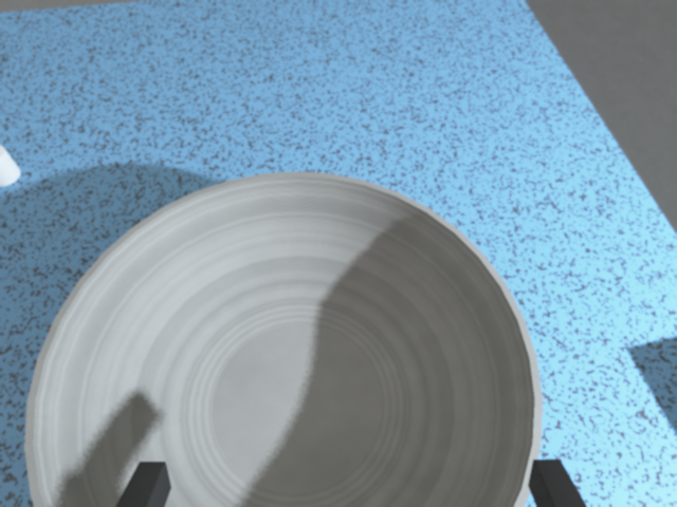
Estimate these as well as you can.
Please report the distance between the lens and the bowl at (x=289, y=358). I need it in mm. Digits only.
257
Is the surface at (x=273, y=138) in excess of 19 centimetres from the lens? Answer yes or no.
Yes
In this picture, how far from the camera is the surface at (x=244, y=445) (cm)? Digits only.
23.4
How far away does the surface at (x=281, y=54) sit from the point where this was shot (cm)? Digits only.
39.8
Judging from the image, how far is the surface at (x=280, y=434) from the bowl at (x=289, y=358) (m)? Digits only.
0.037
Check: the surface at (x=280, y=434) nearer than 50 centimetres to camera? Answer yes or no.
Yes
